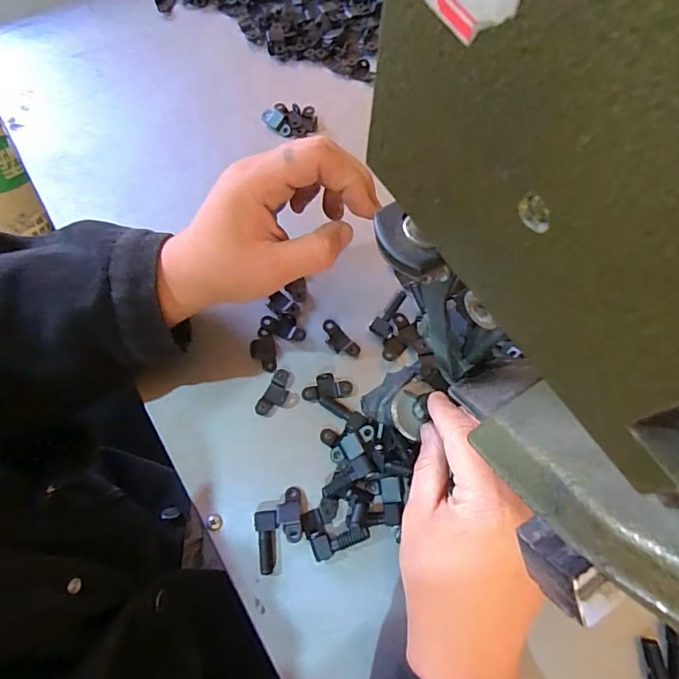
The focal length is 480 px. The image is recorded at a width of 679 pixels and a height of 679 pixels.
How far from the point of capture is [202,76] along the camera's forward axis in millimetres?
448

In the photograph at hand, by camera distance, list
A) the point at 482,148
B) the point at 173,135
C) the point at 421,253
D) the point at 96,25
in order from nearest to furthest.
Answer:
the point at 482,148
the point at 421,253
the point at 173,135
the point at 96,25

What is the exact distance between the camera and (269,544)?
29.6 centimetres

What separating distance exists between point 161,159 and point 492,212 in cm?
39.7

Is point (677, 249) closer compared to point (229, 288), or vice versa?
point (677, 249)

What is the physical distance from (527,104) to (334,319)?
29.2 centimetres

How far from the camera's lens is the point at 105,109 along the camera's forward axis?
0.435 m

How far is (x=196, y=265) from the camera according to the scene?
268 millimetres

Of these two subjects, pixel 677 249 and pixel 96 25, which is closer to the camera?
pixel 677 249

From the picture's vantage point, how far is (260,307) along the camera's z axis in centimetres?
35.5

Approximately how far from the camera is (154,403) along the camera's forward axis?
333 millimetres

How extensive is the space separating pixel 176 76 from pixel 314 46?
0.132 meters

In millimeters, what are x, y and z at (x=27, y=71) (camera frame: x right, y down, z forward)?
(-290, -250, 448)

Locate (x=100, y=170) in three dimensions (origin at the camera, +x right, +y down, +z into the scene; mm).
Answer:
(-201, -142, 407)

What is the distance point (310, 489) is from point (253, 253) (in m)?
0.156

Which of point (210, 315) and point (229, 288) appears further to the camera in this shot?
point (210, 315)

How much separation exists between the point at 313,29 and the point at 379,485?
41.9 centimetres

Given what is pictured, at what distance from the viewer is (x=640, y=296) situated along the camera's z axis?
6.7 centimetres

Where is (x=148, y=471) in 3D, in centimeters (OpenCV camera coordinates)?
(-19.2, 13.3, 48.5)

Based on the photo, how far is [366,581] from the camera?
292 millimetres

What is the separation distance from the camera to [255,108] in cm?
43.3

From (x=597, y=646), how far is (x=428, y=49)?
1.122 feet

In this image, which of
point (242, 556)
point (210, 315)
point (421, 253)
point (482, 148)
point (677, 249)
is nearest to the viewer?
point (677, 249)
